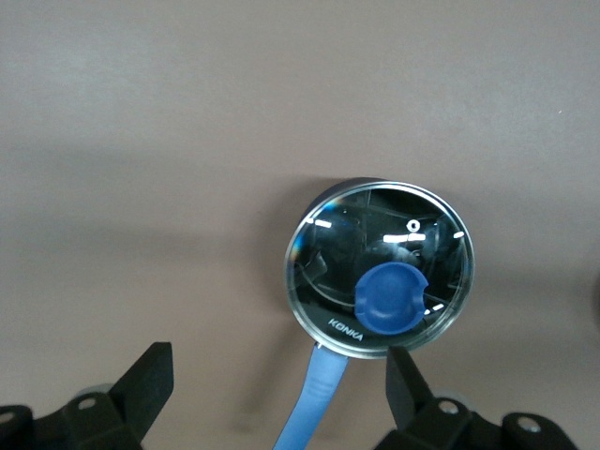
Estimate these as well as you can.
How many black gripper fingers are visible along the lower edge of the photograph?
Two fingers
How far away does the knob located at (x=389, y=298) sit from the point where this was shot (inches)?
around 11.3 inches
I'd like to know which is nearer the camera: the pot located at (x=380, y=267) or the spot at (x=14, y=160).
the pot located at (x=380, y=267)
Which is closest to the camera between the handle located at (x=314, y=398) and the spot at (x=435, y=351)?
the handle located at (x=314, y=398)
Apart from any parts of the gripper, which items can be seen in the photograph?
A small pot with a blue handle and a glass lid bearing a blue knob is in view.
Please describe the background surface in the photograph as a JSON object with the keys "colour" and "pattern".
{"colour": "greyish beige", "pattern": "plain"}
